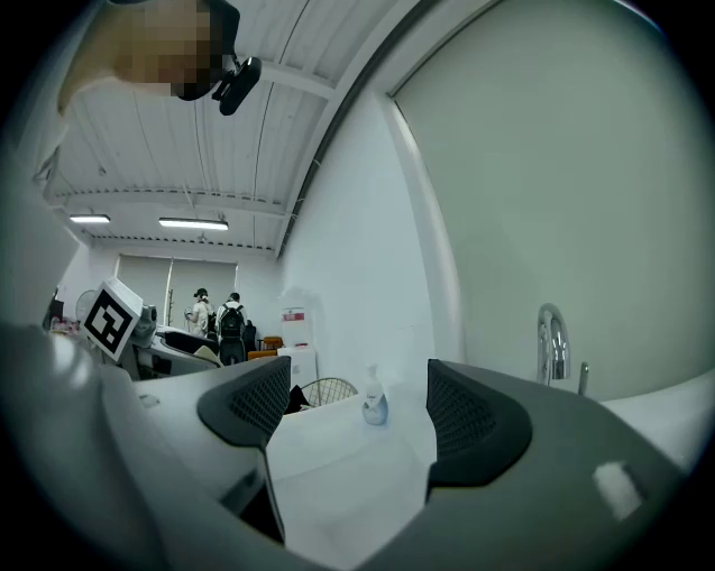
Seen from the camera, pixel column 209, row 245 lies at a depth of 327.2 cm.
Measured point to point, pixel column 209, row 245 and pixel column 271, row 185 are 277.9 cm apart.
In camera coordinates, pixel column 373, row 285 has a depth of 68.9 cm.
Weighing pixel column 240, row 219 against pixel column 502, row 266 for camera distance, the nearer is pixel column 502, row 266.
Pixel column 271, row 185 has a depth from the camera of 195.8 cm.
Pixel column 441, row 402 sits 7.2 cm from the camera.
The vector from pixel column 502, row 266 to pixel column 240, row 219 has a length of 353.2 cm.
The range from the camera to pixel column 503, row 281 is 39.7 cm.
